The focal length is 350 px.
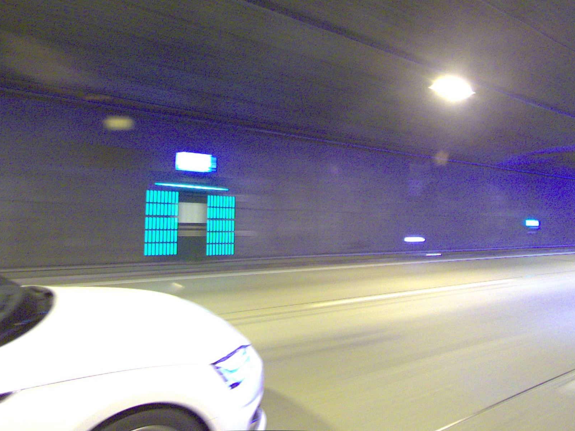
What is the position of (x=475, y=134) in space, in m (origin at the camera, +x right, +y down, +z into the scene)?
(7.64, -3.18, 14.88)

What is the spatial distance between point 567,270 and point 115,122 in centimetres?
1367

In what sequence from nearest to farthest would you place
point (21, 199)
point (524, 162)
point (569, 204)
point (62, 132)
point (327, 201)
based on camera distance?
point (21, 199)
point (62, 132)
point (327, 201)
point (524, 162)
point (569, 204)

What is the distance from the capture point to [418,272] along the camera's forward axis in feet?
32.6

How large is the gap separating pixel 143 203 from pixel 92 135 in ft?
6.86

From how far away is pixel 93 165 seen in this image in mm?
9014

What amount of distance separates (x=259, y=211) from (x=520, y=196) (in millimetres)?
16687

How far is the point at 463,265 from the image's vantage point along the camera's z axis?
1159cm

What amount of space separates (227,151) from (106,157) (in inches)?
139

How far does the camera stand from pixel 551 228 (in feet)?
73.6

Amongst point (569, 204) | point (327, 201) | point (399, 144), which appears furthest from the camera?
point (569, 204)

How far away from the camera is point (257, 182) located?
38.4 feet

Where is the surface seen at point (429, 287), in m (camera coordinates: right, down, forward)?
(2.99, 1.47, 7.64)

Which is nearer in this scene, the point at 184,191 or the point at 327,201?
the point at 184,191

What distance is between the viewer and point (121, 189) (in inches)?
369

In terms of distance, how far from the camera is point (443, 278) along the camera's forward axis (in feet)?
29.7

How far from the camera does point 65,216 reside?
8603 mm

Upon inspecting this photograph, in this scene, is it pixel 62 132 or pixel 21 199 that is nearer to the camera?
pixel 21 199

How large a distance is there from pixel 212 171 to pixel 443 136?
387 inches

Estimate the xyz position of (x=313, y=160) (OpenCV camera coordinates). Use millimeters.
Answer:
(932, -1931, 12959)

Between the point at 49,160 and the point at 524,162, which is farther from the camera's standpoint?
the point at 524,162

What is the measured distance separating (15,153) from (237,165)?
5.79m

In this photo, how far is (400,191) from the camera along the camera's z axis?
50.7 feet
